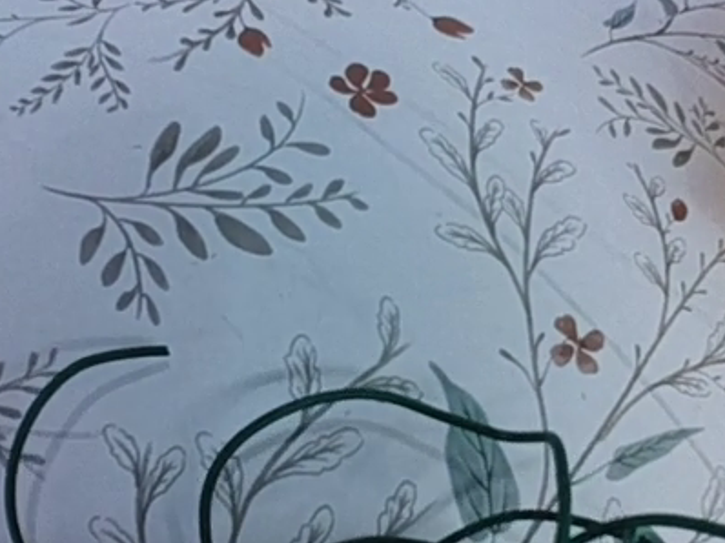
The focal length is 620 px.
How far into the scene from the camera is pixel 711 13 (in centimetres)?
21.2

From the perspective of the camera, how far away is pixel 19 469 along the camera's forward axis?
0.096m

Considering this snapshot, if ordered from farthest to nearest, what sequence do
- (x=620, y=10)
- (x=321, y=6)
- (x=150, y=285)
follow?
(x=620, y=10) → (x=321, y=6) → (x=150, y=285)

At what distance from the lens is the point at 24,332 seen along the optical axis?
0.107 m

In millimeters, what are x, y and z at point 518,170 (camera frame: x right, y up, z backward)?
(38, 25, -148)

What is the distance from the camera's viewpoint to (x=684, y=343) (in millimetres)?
135

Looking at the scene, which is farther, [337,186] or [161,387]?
[337,186]

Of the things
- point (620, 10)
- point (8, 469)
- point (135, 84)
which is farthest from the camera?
point (620, 10)

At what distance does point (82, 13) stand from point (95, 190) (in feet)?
0.190

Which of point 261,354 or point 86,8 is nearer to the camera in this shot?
point 261,354

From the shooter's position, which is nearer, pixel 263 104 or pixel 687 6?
pixel 263 104

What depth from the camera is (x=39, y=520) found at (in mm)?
93

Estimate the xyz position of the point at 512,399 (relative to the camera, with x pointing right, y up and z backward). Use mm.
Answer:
(30, -26, -120)

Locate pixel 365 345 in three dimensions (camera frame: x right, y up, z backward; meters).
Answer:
(0.000, -0.014, -0.120)

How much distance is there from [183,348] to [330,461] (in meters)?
0.034

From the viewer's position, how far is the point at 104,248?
11.8cm

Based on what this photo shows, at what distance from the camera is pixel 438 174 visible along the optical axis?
142 millimetres

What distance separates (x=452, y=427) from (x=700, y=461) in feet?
0.201

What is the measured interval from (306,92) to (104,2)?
6.3cm

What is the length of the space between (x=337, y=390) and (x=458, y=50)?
10.1cm

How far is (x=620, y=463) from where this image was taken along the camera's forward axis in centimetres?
11.9

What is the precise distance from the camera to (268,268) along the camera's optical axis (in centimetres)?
12.3

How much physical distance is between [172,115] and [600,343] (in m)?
0.109
